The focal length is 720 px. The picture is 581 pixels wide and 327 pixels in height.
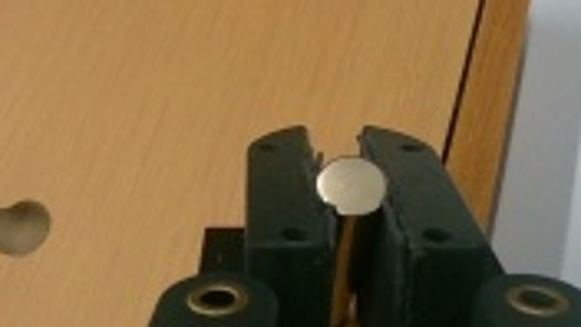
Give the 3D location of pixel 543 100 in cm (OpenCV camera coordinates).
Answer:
(5.6, -1.4, 16.2)

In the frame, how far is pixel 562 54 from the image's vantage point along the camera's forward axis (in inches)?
6.56

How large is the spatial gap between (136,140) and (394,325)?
6.3 cm

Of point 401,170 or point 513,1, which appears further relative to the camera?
point 513,1

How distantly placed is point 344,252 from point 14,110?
72 mm

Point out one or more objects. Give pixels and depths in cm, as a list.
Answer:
- small metal pin (351,183): 9.3 cm

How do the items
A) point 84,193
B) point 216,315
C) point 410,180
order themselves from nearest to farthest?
point 216,315, point 410,180, point 84,193

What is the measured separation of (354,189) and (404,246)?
14mm

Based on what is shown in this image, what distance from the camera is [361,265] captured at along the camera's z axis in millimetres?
95

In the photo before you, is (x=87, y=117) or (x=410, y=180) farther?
(x=87, y=117)

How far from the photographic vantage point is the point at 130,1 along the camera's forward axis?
0.148m

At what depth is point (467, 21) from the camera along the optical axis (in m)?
0.142

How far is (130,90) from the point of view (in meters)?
0.133

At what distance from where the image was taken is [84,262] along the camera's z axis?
0.111 meters

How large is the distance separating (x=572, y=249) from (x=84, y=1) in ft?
0.354

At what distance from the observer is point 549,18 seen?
17.5cm

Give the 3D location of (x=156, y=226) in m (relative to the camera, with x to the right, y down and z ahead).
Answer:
(-0.022, 0.010, 0.115)

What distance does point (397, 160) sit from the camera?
10.0cm
